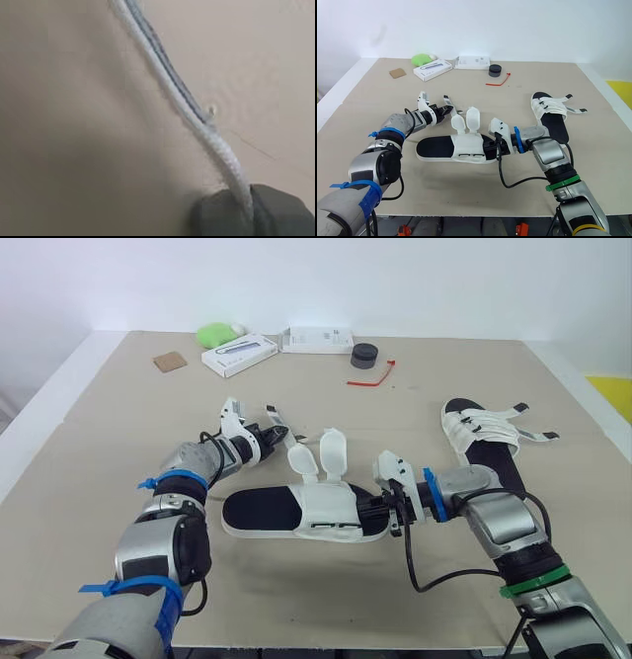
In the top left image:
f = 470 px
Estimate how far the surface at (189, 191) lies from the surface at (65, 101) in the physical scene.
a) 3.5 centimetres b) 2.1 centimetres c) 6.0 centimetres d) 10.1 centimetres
a
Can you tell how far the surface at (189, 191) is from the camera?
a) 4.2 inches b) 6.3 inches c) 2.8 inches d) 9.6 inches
a
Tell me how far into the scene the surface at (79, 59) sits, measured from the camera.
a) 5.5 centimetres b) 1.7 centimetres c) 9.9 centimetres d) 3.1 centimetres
c
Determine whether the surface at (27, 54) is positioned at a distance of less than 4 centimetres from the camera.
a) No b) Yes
a
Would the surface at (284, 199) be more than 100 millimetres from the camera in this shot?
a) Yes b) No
b
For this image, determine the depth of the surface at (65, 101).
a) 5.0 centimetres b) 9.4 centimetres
b
